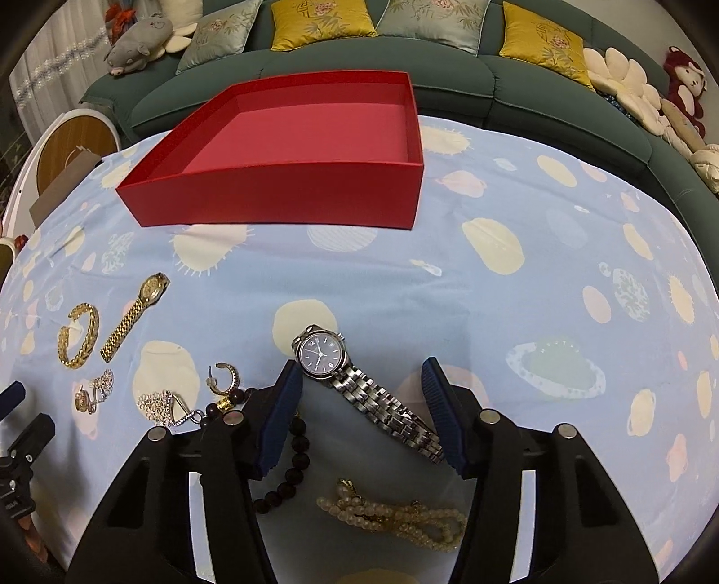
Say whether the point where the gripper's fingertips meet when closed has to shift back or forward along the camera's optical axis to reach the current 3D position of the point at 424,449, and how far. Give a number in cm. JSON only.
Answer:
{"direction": "back", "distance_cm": 2.3}

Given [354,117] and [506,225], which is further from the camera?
[354,117]

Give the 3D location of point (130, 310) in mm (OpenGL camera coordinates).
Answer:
(-166, -14, -148)

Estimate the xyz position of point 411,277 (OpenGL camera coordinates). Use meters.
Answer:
(0.029, 0.008, -0.153)

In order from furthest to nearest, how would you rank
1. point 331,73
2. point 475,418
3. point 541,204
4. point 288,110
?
1. point 288,110
2. point 331,73
3. point 541,204
4. point 475,418

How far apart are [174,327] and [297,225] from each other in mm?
105

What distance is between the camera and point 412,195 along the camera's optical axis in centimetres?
15.1

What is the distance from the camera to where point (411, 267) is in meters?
0.16

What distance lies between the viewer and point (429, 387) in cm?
10.6

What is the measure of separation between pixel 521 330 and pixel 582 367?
0.05 m

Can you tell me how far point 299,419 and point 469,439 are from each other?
7.8cm

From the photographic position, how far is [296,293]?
151 mm

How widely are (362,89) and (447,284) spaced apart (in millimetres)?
288

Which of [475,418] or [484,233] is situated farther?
[484,233]

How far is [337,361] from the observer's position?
4.90 inches

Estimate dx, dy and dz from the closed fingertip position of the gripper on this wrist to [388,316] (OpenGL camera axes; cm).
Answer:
(1.3, 2.4, -1.3)

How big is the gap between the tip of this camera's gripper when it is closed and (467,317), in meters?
0.06

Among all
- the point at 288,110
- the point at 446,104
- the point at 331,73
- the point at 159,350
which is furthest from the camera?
the point at 446,104

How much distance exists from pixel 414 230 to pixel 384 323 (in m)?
0.07

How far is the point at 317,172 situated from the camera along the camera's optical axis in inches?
5.63

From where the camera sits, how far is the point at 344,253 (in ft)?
0.54

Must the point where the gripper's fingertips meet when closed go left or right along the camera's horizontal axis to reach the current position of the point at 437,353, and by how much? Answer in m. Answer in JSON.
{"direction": "right", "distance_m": 0.037}

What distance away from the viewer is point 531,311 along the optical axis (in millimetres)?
141

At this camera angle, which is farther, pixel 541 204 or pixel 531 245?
pixel 541 204

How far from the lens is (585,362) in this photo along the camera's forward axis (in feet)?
0.39

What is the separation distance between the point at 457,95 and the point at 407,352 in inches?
31.00

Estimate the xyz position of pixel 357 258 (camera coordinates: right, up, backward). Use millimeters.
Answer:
(-1, 19, -162)
